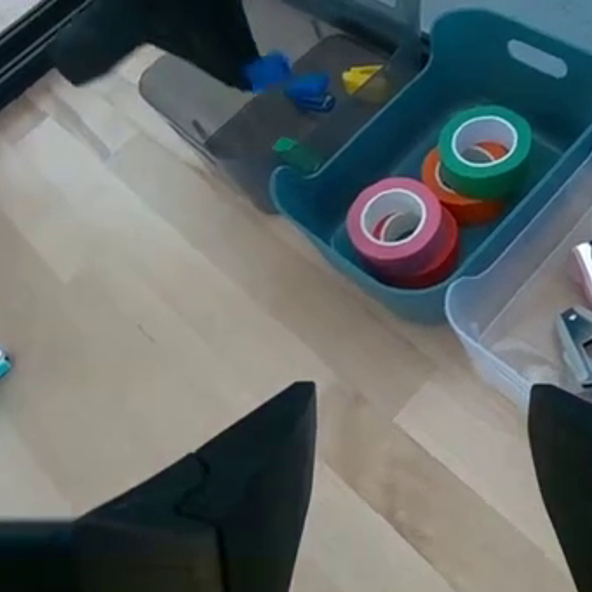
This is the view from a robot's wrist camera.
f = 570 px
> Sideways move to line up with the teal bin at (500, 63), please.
3.1 inches right
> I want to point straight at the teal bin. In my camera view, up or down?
up
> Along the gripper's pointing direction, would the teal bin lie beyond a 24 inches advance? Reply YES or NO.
NO
